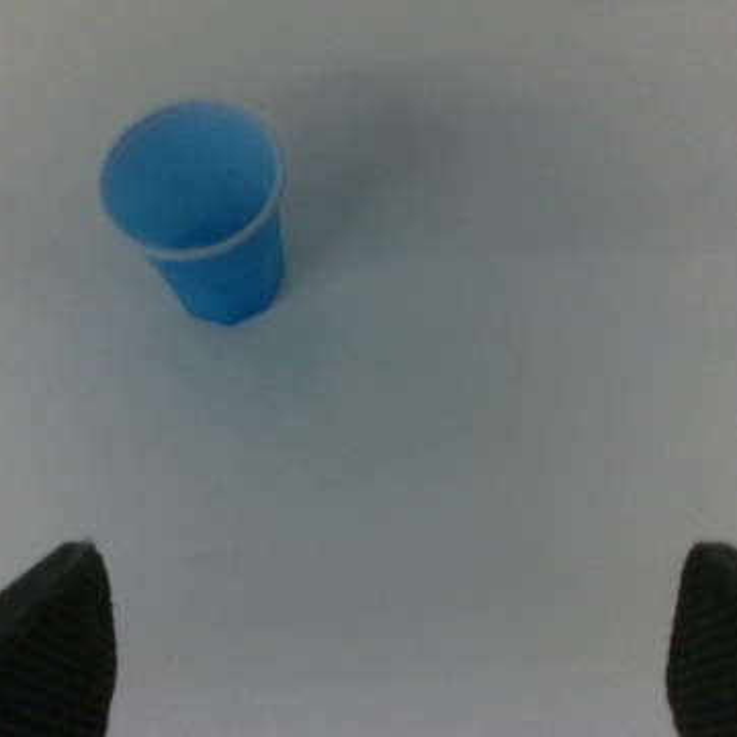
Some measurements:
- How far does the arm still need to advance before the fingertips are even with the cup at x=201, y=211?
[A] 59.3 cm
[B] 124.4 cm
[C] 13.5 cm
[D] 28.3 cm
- [D] 28.3 cm
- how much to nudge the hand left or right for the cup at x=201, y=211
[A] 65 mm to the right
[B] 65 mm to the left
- [B] 65 mm to the left
